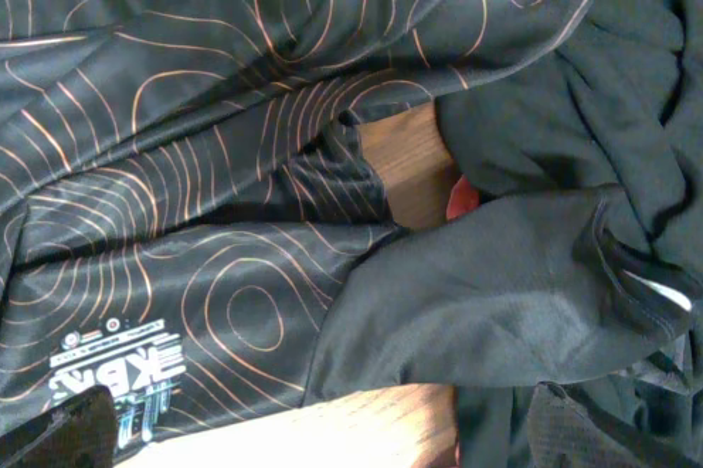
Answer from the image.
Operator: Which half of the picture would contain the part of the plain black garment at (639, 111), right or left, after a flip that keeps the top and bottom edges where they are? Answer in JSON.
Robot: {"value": "left"}
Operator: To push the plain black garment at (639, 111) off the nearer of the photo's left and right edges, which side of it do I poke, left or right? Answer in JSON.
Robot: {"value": "left"}
